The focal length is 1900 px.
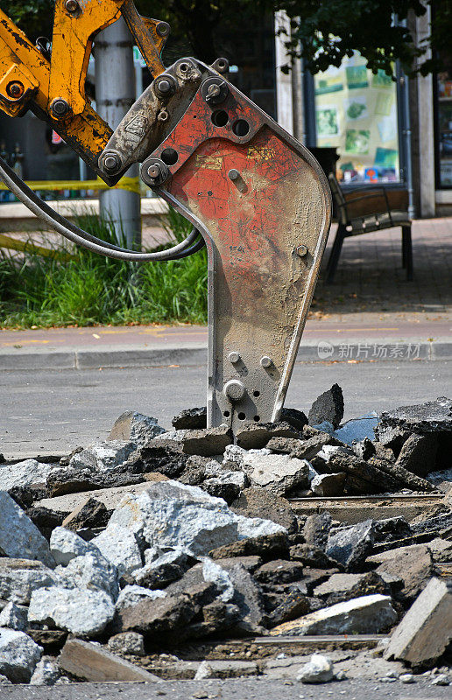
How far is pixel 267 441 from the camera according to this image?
30.5ft

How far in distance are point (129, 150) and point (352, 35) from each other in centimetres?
1246

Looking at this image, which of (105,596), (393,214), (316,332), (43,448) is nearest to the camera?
(105,596)

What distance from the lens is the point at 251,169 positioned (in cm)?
927

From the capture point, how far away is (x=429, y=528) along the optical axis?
799 cm

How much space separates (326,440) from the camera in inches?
356

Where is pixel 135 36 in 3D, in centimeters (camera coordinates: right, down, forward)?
(-45, -157, 948)

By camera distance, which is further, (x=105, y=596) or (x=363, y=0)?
(x=363, y=0)

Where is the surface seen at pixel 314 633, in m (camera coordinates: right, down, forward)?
(0.30, 0.94, 6.32)

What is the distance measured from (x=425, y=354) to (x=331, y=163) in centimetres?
830

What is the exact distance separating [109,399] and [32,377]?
2.64m

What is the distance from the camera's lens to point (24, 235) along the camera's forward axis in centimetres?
2450

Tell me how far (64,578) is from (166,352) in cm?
1196

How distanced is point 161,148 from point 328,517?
7.80ft

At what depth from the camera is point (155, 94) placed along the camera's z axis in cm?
923

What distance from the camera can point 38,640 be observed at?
243 inches

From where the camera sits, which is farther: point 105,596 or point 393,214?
point 393,214

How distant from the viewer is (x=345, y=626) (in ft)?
20.8

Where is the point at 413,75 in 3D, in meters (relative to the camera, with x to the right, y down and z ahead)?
(2.41, -3.52, 24.36)

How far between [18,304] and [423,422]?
13.9m

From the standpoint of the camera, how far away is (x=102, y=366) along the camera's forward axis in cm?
1856

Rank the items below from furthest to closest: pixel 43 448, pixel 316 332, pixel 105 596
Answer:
pixel 316 332, pixel 43 448, pixel 105 596

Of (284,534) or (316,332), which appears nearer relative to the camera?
(284,534)
